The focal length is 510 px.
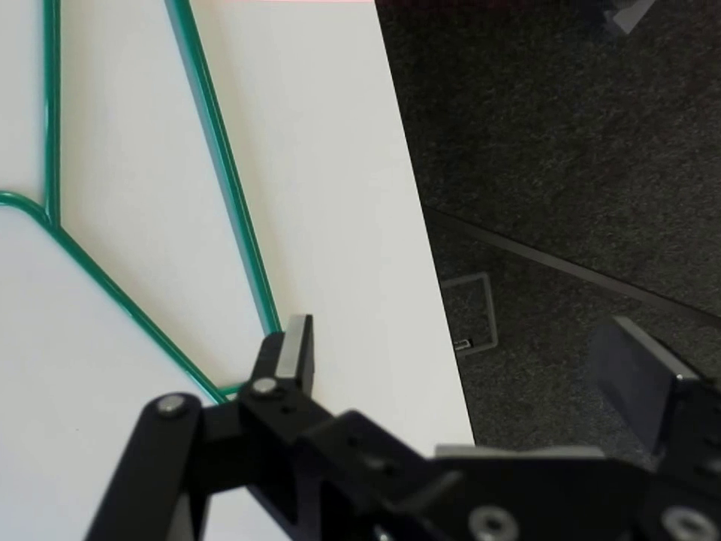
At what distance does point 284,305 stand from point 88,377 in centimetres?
15.2

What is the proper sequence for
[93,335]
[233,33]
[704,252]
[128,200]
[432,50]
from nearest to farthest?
1. [233,33]
2. [128,200]
3. [93,335]
4. [432,50]
5. [704,252]

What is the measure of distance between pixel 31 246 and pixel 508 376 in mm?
1213

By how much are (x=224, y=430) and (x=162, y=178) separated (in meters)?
0.25

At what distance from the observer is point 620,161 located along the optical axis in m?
1.17

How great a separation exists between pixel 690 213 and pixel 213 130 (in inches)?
50.32

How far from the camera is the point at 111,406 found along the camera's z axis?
37.9 cm

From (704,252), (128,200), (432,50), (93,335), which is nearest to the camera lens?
(128,200)

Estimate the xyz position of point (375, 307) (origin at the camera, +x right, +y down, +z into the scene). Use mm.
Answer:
(11, 27, 376)

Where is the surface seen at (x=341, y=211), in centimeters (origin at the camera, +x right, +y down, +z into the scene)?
(-1.3, -4.0, 34.6)

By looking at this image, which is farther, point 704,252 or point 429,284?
point 704,252

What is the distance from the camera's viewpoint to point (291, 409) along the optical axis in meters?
0.11

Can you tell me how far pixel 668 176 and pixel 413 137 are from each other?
612 millimetres

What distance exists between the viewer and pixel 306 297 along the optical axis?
1.203 feet

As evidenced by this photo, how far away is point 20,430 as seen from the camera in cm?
37.6

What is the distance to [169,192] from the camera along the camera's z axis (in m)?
0.33

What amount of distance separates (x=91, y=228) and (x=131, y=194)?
3.6 cm

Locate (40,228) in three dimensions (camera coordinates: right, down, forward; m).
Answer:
(-0.205, -0.027, 0.324)

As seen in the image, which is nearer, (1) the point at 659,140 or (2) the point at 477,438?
(1) the point at 659,140

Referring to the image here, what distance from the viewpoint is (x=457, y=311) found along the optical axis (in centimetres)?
125.1

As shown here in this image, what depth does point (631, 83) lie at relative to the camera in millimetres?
1105

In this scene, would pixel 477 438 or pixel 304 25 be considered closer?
pixel 304 25

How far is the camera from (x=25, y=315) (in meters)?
0.34
